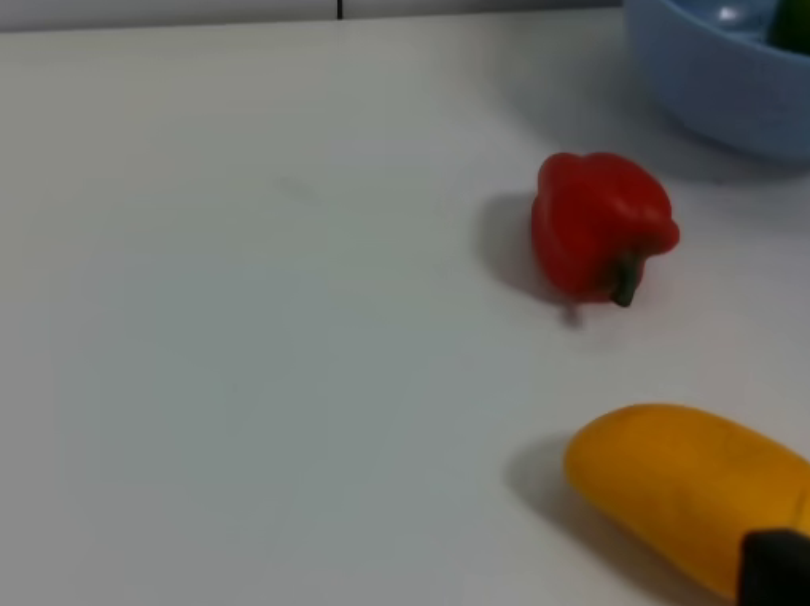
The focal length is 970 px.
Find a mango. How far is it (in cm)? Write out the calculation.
Pixel: (689, 479)
Opposite edges: (662, 554), (746, 429)
Size in the image = sqrt((746 - 662)^2 + (554 - 429)^2) = 151 px
Actual size ≈ 6.0 cm
Distance from the camera = focal length * actual size / size in the image = 970 * 6.0 / 151 = 38.5 cm
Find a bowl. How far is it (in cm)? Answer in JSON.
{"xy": [758, 97], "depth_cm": 49.2}
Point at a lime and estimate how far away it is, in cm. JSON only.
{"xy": [802, 29], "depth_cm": 53.9}
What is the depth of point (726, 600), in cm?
38.9
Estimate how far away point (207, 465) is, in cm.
43.0
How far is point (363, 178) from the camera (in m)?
0.56
